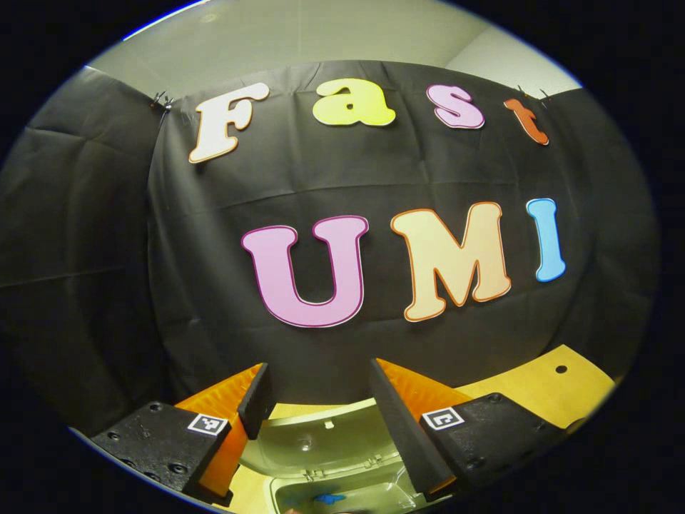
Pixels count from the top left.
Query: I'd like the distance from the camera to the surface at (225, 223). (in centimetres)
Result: Roughly 49.5 centimetres.
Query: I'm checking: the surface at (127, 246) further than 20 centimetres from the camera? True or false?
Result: true
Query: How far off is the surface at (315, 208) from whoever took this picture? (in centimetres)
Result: Its depth is about 49.8 centimetres.
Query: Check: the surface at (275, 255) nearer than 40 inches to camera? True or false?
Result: true
